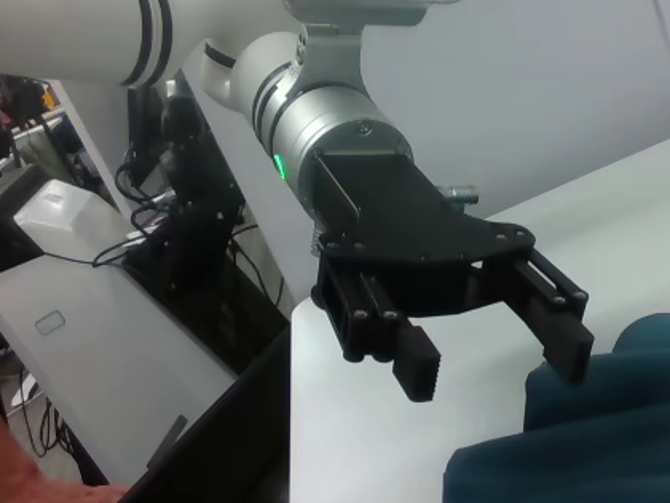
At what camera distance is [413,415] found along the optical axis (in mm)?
578

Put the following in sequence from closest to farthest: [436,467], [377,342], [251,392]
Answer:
[377,342] → [436,467] → [251,392]

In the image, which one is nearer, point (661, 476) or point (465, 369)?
point (661, 476)

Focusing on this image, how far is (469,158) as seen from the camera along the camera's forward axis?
0.902 m

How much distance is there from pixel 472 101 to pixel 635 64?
0.155m

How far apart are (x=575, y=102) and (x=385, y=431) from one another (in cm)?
44.0

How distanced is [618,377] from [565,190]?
381 mm

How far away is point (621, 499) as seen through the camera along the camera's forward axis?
0.399 metres

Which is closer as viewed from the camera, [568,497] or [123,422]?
[568,497]

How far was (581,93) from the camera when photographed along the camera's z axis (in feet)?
2.898

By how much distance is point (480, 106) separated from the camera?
88.6cm

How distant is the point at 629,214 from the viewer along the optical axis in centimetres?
71.1

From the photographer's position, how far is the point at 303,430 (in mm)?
625

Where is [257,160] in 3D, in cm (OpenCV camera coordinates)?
(-7.0, -8.2, 87.8)

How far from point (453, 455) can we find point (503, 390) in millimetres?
86

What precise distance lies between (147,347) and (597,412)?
1.731 m

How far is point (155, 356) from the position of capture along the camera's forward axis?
2.112m

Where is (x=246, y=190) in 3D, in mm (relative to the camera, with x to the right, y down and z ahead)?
(-80, -55, 884)

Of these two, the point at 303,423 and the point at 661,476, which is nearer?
the point at 661,476

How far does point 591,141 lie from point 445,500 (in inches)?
20.79

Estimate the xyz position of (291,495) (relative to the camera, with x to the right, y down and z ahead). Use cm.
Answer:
(-2.4, 13.7, 55.5)

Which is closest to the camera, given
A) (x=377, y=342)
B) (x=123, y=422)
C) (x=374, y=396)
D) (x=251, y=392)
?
(x=377, y=342)

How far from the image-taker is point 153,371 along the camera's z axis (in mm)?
2124
